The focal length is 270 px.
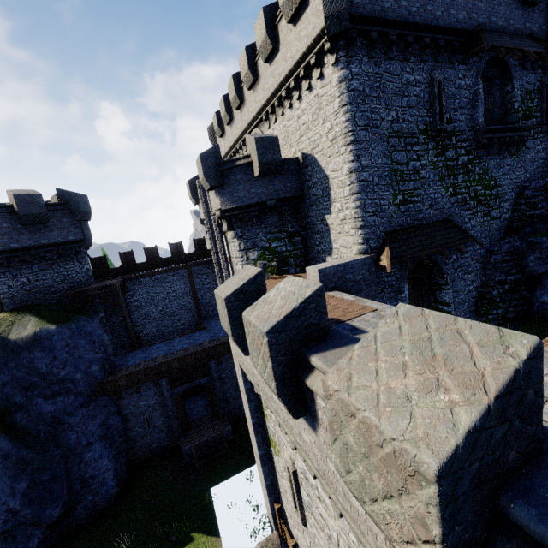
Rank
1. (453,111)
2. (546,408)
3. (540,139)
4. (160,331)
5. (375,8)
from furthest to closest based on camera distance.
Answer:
1. (160,331)
2. (540,139)
3. (453,111)
4. (375,8)
5. (546,408)

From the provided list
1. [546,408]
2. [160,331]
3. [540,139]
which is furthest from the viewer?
[160,331]

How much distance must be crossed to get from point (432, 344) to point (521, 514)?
1207 millimetres

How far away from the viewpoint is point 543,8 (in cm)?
1491

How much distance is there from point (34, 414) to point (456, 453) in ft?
63.8

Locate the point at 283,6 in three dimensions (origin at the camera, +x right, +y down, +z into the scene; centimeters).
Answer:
(44, -1186, 1215)

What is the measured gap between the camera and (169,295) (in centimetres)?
2342

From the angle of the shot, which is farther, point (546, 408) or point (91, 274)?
point (91, 274)

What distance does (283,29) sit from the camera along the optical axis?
1331cm

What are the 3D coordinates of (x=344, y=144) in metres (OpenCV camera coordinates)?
(3.08, -5.65, 11.93)

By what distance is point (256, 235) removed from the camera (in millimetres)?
16328

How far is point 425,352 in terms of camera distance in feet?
8.23

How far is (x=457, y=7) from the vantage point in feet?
41.0

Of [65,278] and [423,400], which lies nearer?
[423,400]

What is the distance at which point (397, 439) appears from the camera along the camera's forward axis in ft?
6.65

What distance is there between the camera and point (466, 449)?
181 cm

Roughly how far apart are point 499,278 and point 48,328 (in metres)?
25.8

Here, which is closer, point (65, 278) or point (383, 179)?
point (383, 179)

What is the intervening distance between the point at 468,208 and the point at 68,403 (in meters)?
24.1

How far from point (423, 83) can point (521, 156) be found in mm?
8628

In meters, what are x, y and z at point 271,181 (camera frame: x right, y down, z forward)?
(-0.12, -5.06, 14.94)

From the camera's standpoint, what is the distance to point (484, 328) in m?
2.39

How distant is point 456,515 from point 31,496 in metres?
18.7
